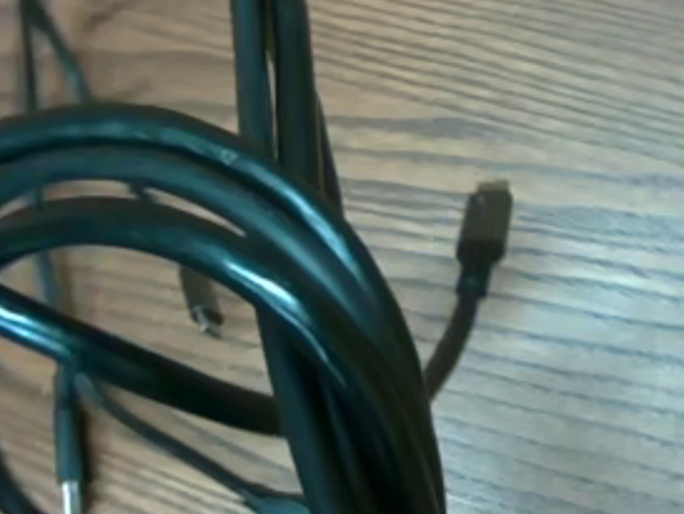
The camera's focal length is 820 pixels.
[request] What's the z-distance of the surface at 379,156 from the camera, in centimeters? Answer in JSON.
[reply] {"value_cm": 27.8}
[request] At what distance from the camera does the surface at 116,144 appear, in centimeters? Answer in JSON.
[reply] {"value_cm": 9.0}
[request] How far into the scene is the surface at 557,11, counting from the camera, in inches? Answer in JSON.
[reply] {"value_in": 10.7}
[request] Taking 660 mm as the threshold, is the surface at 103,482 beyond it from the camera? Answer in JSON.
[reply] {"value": false}
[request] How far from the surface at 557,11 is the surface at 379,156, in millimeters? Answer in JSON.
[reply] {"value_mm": 78}
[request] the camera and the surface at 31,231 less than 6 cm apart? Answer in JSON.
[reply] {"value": false}
